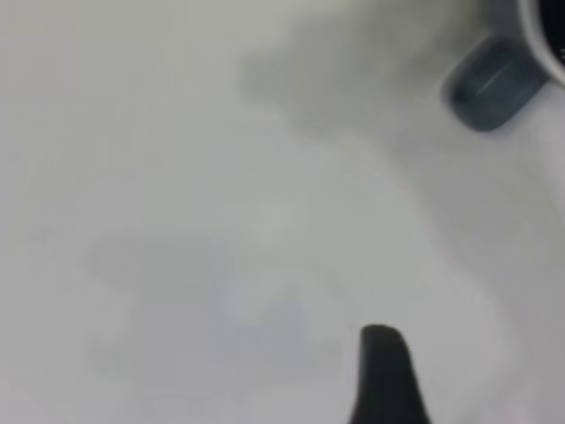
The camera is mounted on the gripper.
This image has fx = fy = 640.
point (169, 230) distance to camera: 41.0 centimetres
point (55, 223) camera distance: 42.4 centimetres
depth to point (447, 169): 35.7 centimetres
point (467, 319) z-depth: 39.6 centimetres
